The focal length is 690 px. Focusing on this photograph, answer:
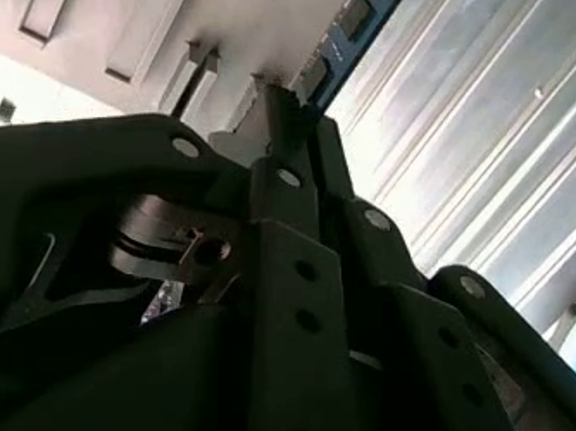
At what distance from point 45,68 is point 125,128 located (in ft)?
0.780

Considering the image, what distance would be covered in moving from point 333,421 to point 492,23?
30.4 cm

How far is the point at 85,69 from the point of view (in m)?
0.326

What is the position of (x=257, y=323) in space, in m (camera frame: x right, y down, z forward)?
(-0.004, 0.013, 0.082)

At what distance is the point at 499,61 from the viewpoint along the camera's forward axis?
349 millimetres

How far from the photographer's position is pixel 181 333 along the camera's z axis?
0.084 m

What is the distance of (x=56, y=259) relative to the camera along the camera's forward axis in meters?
0.101

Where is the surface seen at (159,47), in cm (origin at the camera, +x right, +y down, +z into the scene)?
(-6.0, -7.8, 31.2)

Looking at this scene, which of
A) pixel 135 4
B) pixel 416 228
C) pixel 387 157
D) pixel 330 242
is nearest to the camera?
pixel 330 242

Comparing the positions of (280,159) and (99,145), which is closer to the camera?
(99,145)

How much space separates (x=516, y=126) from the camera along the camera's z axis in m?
0.370

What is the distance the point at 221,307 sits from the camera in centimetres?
9.2

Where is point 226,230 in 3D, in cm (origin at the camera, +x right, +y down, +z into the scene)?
(-1.1, 0.2, 11.7)

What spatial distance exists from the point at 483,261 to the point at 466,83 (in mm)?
115

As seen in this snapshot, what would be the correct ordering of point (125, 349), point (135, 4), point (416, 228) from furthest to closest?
point (416, 228) → point (135, 4) → point (125, 349)

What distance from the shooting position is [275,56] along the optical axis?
0.332 meters

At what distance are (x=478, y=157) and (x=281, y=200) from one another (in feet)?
0.929

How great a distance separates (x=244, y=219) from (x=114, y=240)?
2.2 cm

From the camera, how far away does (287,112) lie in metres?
0.153

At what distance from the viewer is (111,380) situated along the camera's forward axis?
0.240ft

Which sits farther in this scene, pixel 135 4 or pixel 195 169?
pixel 135 4

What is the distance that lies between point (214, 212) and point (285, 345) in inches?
1.53

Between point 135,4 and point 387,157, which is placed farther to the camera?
point 387,157
